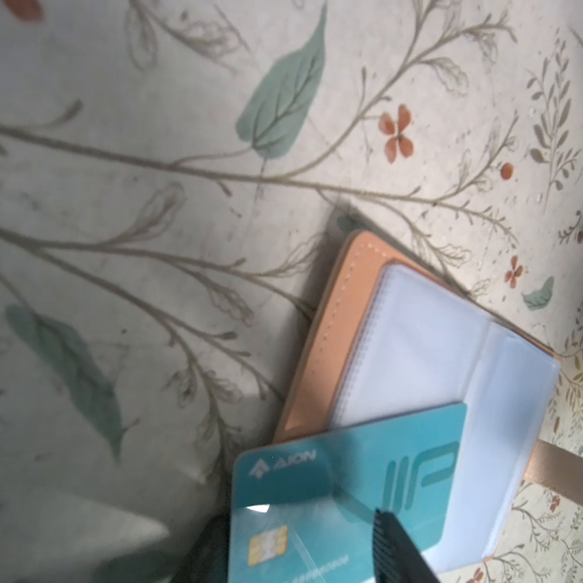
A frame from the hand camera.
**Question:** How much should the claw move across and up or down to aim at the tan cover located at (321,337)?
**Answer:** Right by 0.6 centimeters / up by 4.3 centimeters

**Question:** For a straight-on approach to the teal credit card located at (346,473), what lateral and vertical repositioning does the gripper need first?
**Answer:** Right by 1.4 centimeters / up by 0.5 centimeters

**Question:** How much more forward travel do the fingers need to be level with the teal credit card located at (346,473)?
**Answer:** 1.4 centimeters

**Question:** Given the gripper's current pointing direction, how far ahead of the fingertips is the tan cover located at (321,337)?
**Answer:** 2.1 centimeters

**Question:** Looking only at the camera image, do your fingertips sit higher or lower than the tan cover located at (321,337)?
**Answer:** Lower

